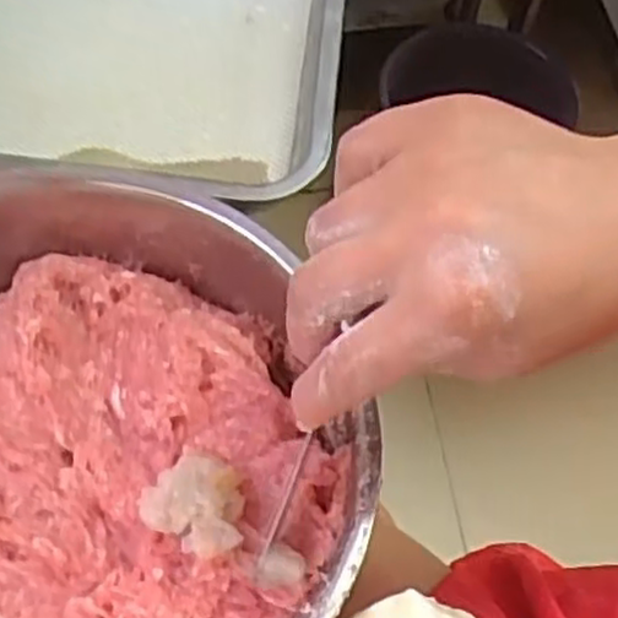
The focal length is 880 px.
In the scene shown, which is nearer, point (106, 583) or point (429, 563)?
point (106, 583)

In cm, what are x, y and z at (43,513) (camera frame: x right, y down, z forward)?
(-10.0, 7.7, 32.1)

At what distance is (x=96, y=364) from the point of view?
36.8 cm

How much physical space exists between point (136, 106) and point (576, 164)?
0.320 m

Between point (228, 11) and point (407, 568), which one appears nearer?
point (407, 568)

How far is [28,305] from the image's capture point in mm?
359

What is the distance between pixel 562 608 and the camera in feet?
1.494

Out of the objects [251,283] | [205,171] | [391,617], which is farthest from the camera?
[205,171]

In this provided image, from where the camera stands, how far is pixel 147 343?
1.156ft

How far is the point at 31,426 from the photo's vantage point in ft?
1.100

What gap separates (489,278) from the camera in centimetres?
24.4

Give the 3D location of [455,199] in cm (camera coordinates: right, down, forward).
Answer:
(4.1, -3.0, 25.1)

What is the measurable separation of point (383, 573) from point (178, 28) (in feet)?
1.114

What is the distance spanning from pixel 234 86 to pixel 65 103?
0.097 meters

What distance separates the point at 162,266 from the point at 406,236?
176 mm

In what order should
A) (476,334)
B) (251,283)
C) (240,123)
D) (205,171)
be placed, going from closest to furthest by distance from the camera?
1. (476,334)
2. (251,283)
3. (205,171)
4. (240,123)

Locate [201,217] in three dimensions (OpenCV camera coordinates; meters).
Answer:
(-0.046, -0.037, 0.380)

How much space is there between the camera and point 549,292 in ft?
0.812

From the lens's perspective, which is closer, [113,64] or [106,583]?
[106,583]

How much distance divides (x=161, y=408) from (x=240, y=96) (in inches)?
9.82

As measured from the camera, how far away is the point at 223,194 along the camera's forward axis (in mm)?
437

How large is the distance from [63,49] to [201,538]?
33.6 centimetres

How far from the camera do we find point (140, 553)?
327 mm
